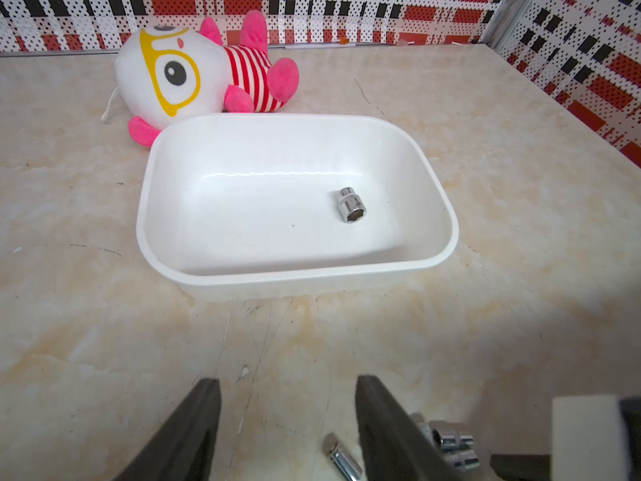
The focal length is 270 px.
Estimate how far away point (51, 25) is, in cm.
41.9
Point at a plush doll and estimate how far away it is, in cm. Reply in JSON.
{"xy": [182, 77], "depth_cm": 27.5}
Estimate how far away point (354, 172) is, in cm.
32.0
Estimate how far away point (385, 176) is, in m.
0.303
